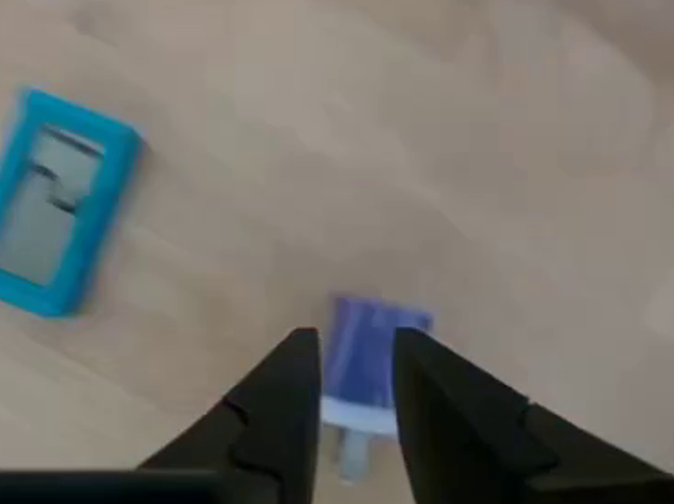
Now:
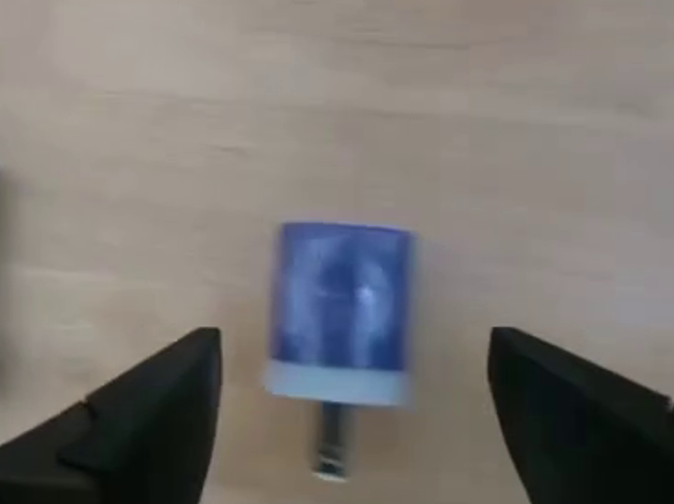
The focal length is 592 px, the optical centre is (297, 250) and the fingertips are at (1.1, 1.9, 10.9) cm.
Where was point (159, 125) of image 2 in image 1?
[279, 161]
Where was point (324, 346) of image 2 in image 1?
[353, 385]
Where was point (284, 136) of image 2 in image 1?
[363, 207]
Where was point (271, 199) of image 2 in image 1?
[334, 254]
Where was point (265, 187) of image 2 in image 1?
[335, 240]
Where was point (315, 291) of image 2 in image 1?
[355, 346]
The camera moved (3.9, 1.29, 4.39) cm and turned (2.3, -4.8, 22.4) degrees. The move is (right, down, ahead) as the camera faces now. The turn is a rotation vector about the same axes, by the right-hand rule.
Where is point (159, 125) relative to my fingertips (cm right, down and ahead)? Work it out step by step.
Same point in image 1: (279, 161)
Lens distortion: small
With the camera's turn undone = (279, 161) rotated by (-2.3, 4.8, -22.4) degrees = (300, 189)
Shift in x = 300 - 159 = 141 px
Pixels from centre = 300 - 297 = 3 px
Depth = (focal length * move right - pixels from centre * move ahead) / shift = (592 * 3.9 - 3 * 4.39) / 141 = (2308.8 - 13.17) / 141 = 2295.63 / 141 = 16.3 cm
Right of the camera = (x - centre x) * depth / focal length = (159 - 297) * 16.3 / 592 = -3.8 cm
Down from the camera = (y - centre y) * depth / focal length = (125 - 250) * 16.3 / 592 = -3.4 cm
From the fingertips = (right, down, depth) - fingertips = (-3.8, -3.4, 16.3) - (1.1, 1.9, 10.9) = (-4.9, -5.3, 5.4) cm
Is that point where the fingertips would close? no
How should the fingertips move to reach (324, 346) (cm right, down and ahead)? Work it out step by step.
Same point in image 1: (353, 385)
Lens distortion: small
With the camera's turn undone = (353, 385) rotated by (-2.3, 4.8, -22.4) degrees = (456, 370)
Shift in x = 456 - 324 = 132 px
Pixels from centre = 456 - 297 = 159 px
Depth = (focal length * move right - pixels from centre * move ahead) / shift = (592 * 3.9 - 159 * 4.39) / 132 = (2308.8 - 698.01) / 132 = 1610.79 / 132 = 12.2 cm
Right of the camera = (x - centre x) * depth / focal length = (324 - 297) * 12.2 / 592 = 0.6 cm
Down from the camera = (y - centre y) * depth / focal length = (346 - 250) * 12.2 / 592 = 2.0 cm
From the fingertips = (right, down, depth) - fingertips = (0.6, 2.0, 12.2) - (1.1, 1.9, 10.9) = (-0.5, 0.1, 1.3) cm
Is that point where the fingertips would close? maybe
